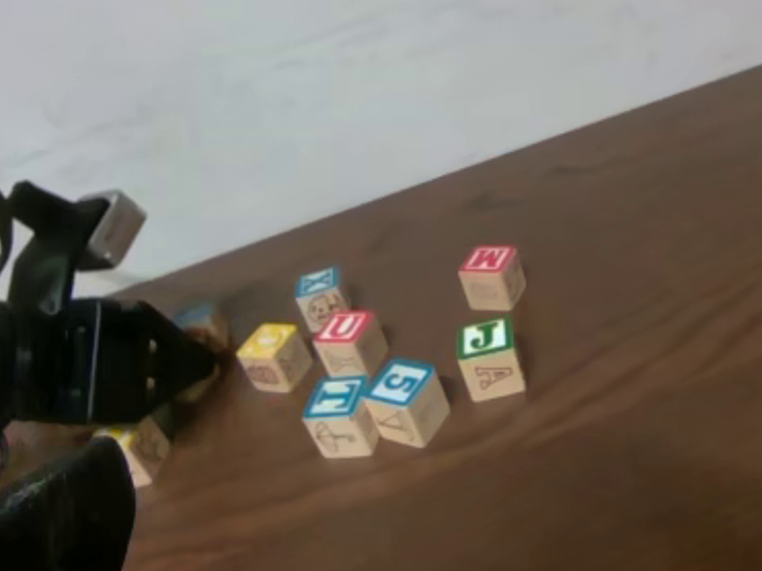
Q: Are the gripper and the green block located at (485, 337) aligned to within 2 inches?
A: No
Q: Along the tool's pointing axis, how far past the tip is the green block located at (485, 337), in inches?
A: 9.1
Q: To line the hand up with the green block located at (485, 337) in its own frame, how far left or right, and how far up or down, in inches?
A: right by 0.5, down by 4.5
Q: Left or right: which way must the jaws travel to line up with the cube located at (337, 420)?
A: left
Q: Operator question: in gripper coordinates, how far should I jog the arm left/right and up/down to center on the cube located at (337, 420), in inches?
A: left by 2.4, down by 5.7
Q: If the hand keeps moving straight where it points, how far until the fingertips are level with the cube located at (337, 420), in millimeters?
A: 198
